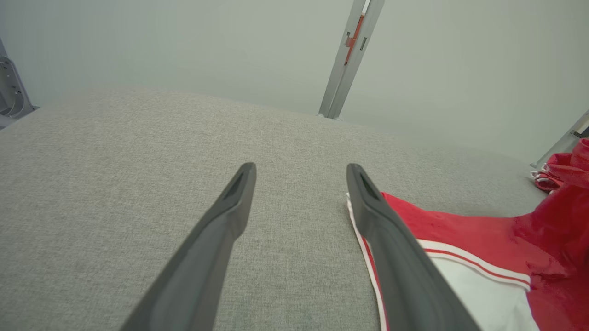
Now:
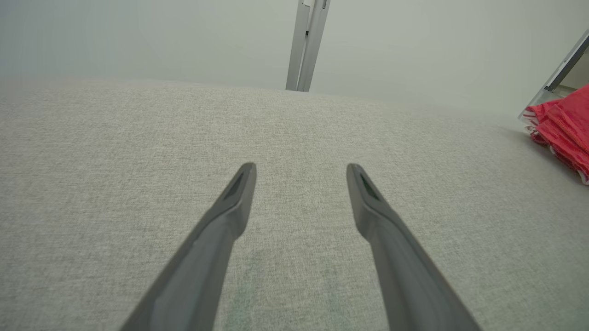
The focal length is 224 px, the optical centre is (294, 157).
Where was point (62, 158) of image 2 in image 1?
[178, 153]
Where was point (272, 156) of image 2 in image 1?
[316, 170]
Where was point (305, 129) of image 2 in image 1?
[340, 153]
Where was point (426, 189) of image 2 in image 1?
[429, 210]
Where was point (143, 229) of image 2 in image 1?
hidden
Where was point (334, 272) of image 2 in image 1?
[356, 252]
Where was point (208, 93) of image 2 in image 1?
[267, 115]
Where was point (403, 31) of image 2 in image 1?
[430, 74]
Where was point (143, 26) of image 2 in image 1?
[210, 49]
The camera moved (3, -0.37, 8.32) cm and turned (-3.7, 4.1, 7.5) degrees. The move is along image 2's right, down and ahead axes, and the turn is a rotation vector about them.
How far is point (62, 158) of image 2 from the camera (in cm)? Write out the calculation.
Same point in image 1: (178, 153)
Lens distortion: too large to triangulate
Depth by eye ≈ 17.3 cm
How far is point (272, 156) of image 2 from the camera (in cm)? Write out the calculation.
Same point in image 1: (316, 170)
Lens distortion: small
Corrected for the turn = (316, 170) rotated by (3.7, -4.1, -7.5) degrees = (300, 154)
Disparity in x = 300 - 272 = 28 px
Pixels from centre = 300 - 294 = 6 px
Depth = (focal length × move right - pixels from centre × move ahead) / disparity = (224 × 3 - 6 × 8.32) / 28 = (672 - 49.92) / 28 = 622.08 / 28 = 22.2 cm
